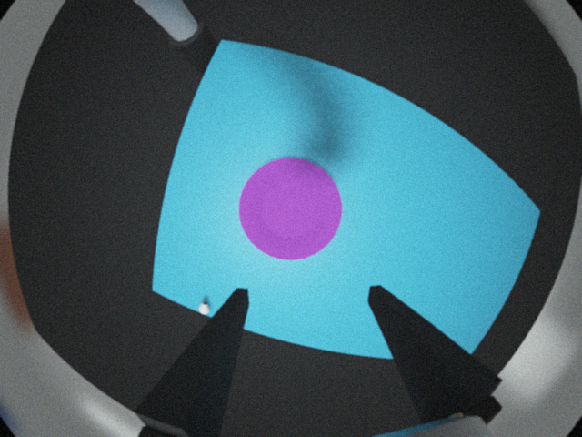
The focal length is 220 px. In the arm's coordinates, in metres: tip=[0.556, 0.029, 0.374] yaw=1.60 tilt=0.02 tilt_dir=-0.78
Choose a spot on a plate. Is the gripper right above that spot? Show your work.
Plate: at (290, 208)
Where the gripper would land: (297, 206)
Error right in the image ≈ -0.013 m
Error up in the image ≈ -0.005 m
Image right, in the arm's axes = (cos(yaw), sin(yaw)) = (cos(1.60), sin(1.60)) = (-0.029, 1.000)
Image up, in the arm's axes = (-sin(yaw), cos(yaw)) = (-1.000, -0.029)
Move = error right × image right + error up × image up = -0.013 × (-0.029, 1.000) + (-0.005) × (-1.000, -0.029) = (0.005, -0.013) m
New position = tip + move = (0.556, 0.029) + (0.005, -0.013) = (0.561, 0.016) m
Distance to move = √(0.005² + (-0.013)²) = 0.014 m
Lined up (within 0.02 m)? 0.014 < 0.02, so yes
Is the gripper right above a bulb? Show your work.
Bulb: at (204, 307)
Where the gripper would land: (297, 206)
Error right in the image ≈ -0.204 m
Error up in the image ≈ -0.220 m
Image right, in the arm's axes = (cos(yaw), sin(yaw)) = (cos(1.60), sin(1.60)) = (-0.029, 1.000)
Image up, in the arm's axes = (-sin(yaw), cos(yaw)) = (-1.000, -0.029)
Move = error right × image right + error up × image up = -0.204 × (-0.029, 1.000) + (-0.220) × (-1.000, -0.029) = (0.226, -0.198) m
New position = tip + move = (0.556, 0.029) + (0.226, -0.198) = (0.782, -0.169) m
Distance to move = √(0.226² + (-0.198)²) = 0.300 m
Lined up (within 0.02 m)? 0.300 ≥ 0.02, so no
